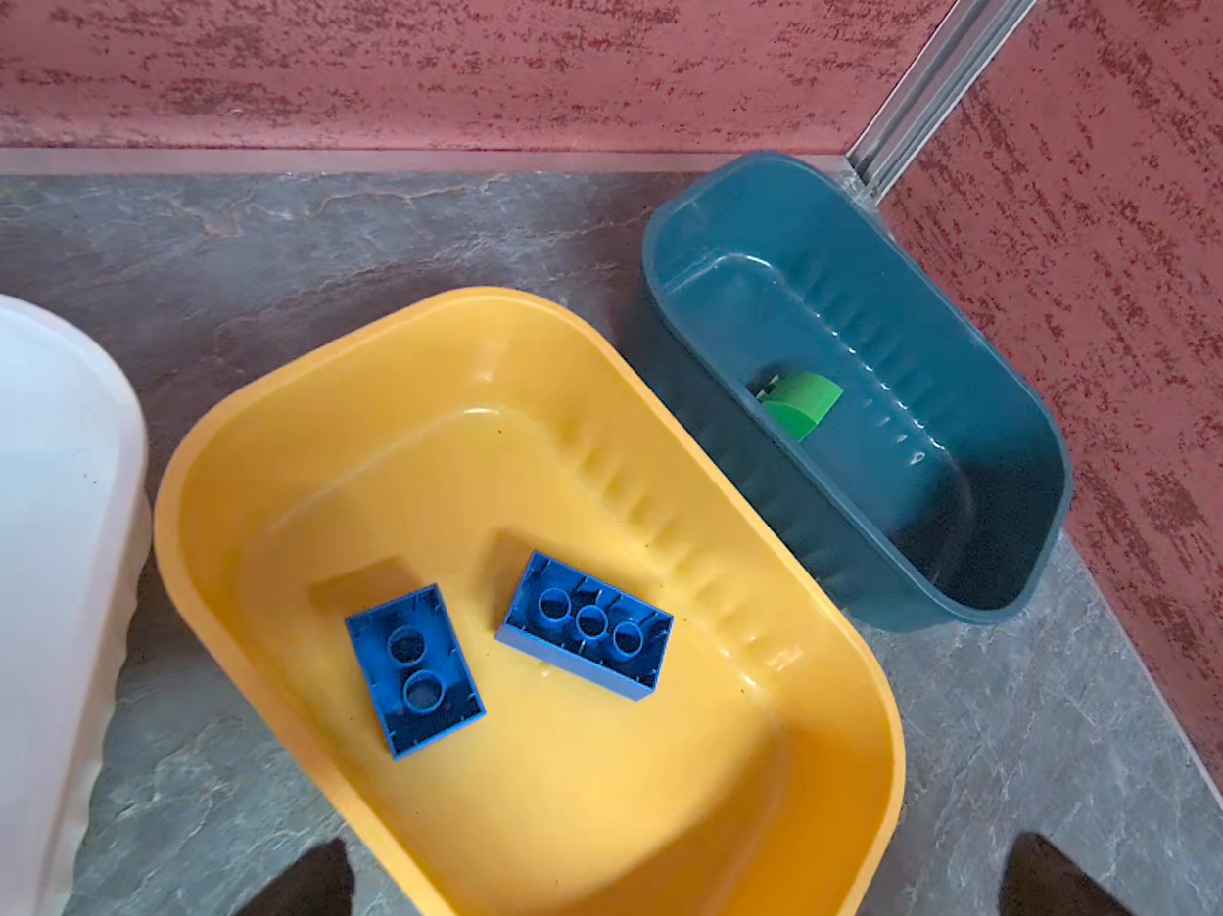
<question>Estimate, in the real 3D scene, the distance from the yellow tub at (x=635, y=855) to the blue brick at (x=576, y=622). Measure in cm.</question>
<answer>8.6</answer>
<question>To pick up the blue brick at (x=576, y=622), how wide is it across? Measure in cm.</question>
<answer>3.6</answer>
<question>How long is the blue brick at (x=576, y=622) from one end to the other? Measure in cm.</question>
<answer>6.4</answer>
<question>Tell me the distance between the camera and the blue brick at (x=576, y=622). Measure in cm.</question>
<answer>25.7</answer>
<question>What's the depth of the yellow tub in this frame? Measure in cm.</question>
<answer>25.4</answer>
